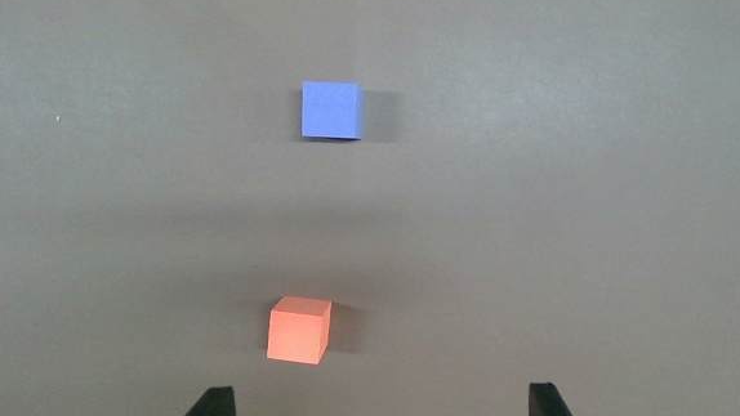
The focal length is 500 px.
Edge to edge, the purple block seen at (331, 108) spans 7 cm.
The actual distance between the purple block seen at (331, 108) and the orange block seen at (299, 329) is close to 26 cm.
